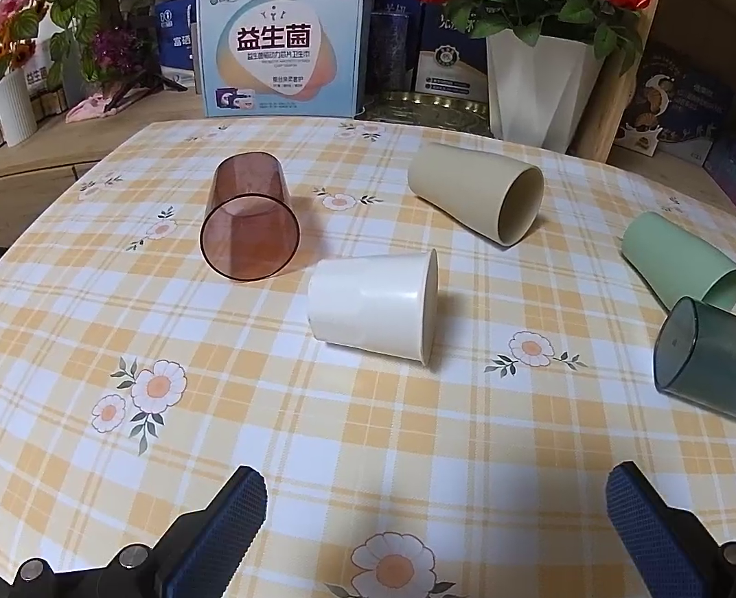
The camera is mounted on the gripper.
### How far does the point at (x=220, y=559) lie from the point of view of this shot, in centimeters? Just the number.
7.9

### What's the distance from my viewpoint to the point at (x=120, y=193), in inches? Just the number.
16.3

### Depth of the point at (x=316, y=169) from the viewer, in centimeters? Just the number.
43.3

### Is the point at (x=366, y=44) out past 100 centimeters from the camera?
no

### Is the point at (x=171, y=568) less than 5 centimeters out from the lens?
no

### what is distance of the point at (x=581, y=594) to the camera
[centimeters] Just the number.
14.7

